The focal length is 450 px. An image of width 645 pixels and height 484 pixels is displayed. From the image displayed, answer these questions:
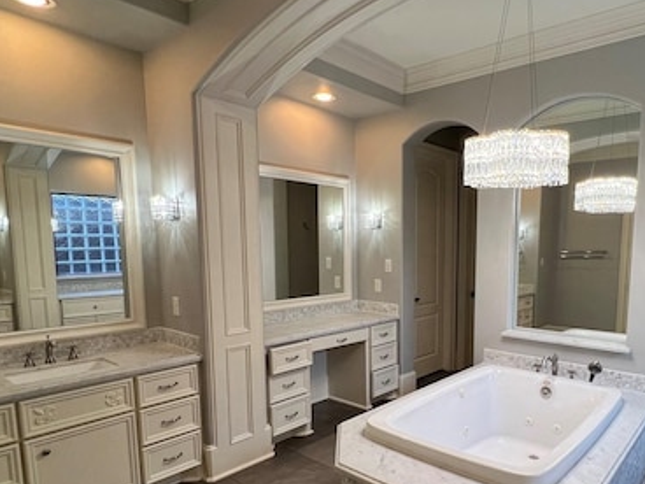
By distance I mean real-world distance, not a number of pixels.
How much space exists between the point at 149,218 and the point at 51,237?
538 mm

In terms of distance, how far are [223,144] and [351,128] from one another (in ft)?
5.58

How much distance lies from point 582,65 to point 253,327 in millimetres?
2817

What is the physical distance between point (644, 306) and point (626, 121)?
126 centimetres

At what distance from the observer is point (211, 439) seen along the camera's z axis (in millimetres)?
2900

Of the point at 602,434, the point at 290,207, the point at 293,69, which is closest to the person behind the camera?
the point at 602,434

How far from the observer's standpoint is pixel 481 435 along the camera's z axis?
273 centimetres

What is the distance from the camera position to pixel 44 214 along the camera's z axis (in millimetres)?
3060

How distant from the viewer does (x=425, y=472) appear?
1750 mm

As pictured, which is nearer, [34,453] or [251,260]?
[34,453]

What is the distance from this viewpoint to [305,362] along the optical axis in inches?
132

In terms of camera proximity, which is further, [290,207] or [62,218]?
[290,207]

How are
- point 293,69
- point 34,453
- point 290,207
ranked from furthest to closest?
point 290,207 → point 293,69 → point 34,453

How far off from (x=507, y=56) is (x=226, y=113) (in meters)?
1.98

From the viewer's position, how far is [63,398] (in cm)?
247

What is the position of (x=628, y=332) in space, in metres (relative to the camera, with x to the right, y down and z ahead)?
(2.03, 0.59, 2.56)

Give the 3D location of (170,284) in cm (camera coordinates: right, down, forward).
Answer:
(-95, 32, 321)

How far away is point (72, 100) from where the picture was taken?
313 centimetres

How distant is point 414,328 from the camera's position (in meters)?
4.31

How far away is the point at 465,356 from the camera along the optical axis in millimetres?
4876

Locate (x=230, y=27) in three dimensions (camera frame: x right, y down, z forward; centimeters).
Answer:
(-42, -108, 263)

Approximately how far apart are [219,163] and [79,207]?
35.5 inches
